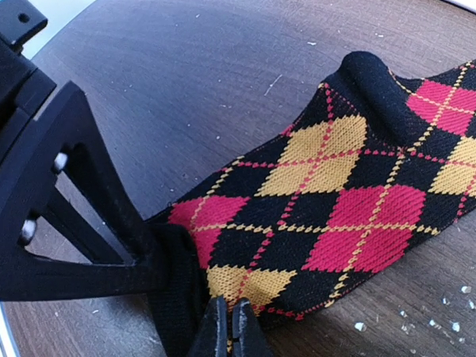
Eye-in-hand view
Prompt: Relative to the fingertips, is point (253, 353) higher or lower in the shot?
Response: lower

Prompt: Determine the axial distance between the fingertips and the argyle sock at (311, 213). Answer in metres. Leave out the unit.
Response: 0.020

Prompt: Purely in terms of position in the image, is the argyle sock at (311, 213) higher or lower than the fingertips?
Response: higher

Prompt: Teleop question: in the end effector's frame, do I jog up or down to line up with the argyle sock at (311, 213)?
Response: up

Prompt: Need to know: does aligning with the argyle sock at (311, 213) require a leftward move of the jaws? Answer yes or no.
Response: no

